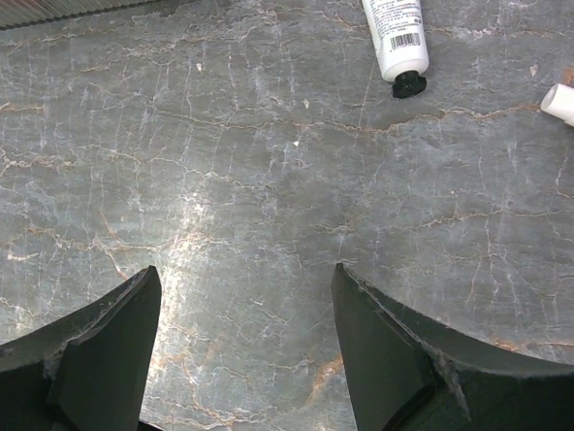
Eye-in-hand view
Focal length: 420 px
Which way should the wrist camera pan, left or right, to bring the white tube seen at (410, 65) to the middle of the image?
right

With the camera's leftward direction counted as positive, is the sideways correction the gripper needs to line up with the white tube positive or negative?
negative

